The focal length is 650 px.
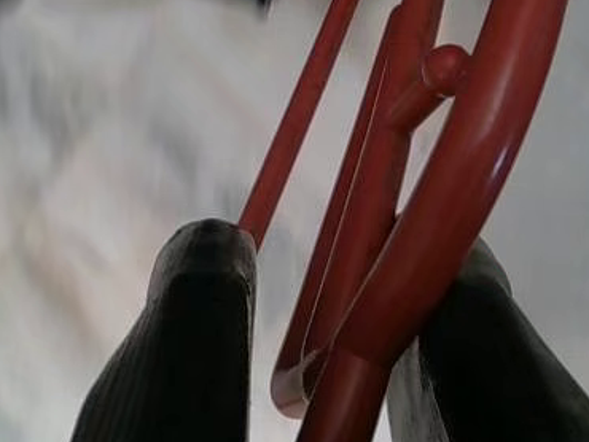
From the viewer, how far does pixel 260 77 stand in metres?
0.641

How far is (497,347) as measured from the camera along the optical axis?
6.3 cm

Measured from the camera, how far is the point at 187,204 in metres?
0.657

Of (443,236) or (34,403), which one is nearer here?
(443,236)

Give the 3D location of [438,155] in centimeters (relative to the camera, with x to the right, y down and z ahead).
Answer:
(1.4, -0.7, 6.5)

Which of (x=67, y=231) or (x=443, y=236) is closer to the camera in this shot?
(x=443, y=236)

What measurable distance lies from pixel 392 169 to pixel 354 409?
4.1cm

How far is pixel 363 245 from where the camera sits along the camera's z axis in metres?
0.092

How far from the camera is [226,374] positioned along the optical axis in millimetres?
61

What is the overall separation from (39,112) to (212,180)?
7.95 inches

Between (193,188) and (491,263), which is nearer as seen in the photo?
(491,263)

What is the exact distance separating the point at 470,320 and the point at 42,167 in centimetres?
67.5

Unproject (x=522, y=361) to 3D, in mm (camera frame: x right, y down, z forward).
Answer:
(21, 13, 62)

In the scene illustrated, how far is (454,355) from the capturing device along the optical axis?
0.063m

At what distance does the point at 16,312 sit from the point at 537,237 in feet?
1.753

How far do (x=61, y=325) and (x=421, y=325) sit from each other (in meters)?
0.671

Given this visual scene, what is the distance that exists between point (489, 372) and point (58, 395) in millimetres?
698

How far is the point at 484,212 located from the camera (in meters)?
0.064

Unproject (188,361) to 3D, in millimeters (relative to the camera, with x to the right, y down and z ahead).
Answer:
(-10, 13, 61)

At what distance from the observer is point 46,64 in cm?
66.9

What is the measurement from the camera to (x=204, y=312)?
0.218ft
